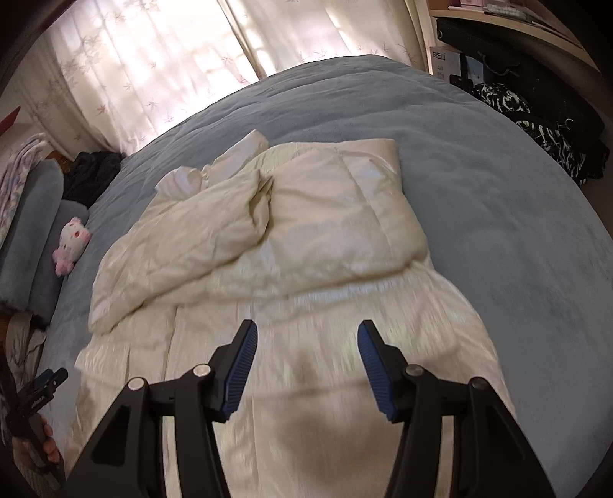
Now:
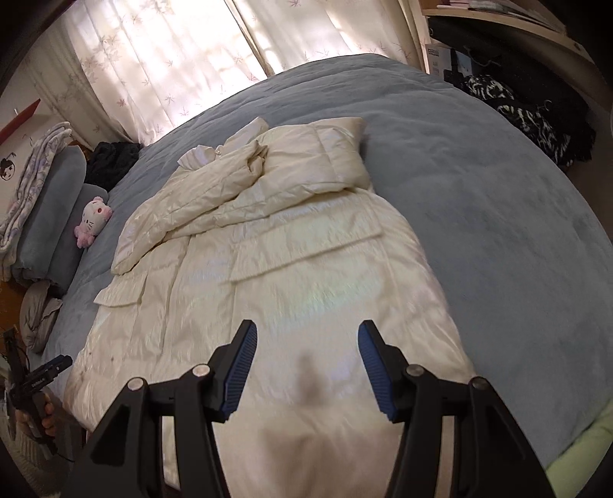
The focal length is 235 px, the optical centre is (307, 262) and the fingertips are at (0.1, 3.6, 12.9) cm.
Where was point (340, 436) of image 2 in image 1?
out of view
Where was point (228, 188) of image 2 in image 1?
[224, 248]
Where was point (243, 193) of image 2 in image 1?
[246, 257]
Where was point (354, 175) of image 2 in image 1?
[414, 246]
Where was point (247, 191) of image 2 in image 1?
[251, 254]
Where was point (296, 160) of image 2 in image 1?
[323, 211]
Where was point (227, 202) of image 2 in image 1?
[223, 268]
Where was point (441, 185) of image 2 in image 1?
[501, 247]
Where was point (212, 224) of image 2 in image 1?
[205, 297]
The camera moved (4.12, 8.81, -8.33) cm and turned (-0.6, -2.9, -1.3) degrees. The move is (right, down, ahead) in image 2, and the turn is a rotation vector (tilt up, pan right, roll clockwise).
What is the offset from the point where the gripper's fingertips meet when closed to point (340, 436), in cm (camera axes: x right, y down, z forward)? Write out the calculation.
Same point in image 1: out of view, so can't triangulate
Depth ~ 12.5 cm
Right of the camera ~ 2.2 cm
Down from the camera ~ 11.7 cm
Offset = (right, down, depth) - fingertips = (2.2, 11.7, 12.5) - (0.1, 3.6, 12.9) = (2.1, 8.1, -0.4) cm
Between the fingers? no
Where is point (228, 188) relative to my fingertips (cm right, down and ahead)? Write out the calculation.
Same point in image 1: (224, 248)
Lens distortion: too large to triangulate
Depth ~ 30.9 cm
Right of the camera ~ -11.2 cm
Down from the camera ~ -10.5 cm
Offset = (right, down, depth) - fingertips = (-11.2, -10.5, 30.9) - (0.1, 3.6, 12.9) = (-11.3, -14.1, 18.0) cm
Between the fingers? no
